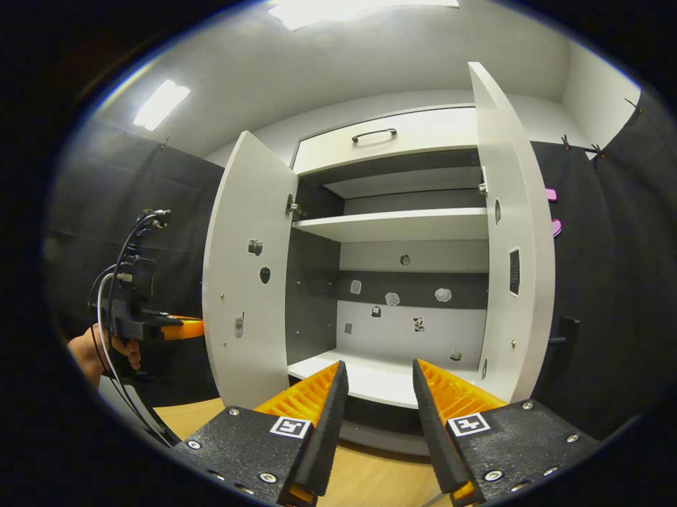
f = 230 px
Prompt: What's the z-distance of pixel (x=394, y=366) from the camera? [centimeters] Roughly is fine.
Response: It's roughly 60 cm from the lens.

Prompt: Find the distance between pixel (x=478, y=304) and the camera. [centimeters] Roughly is fine.
Response: It's about 55 cm away.

Prompt: How far into the scene is pixel (x=226, y=275), counting from the camera? [centimeters] Roughly is fine.
Response: 38 cm, roughly.

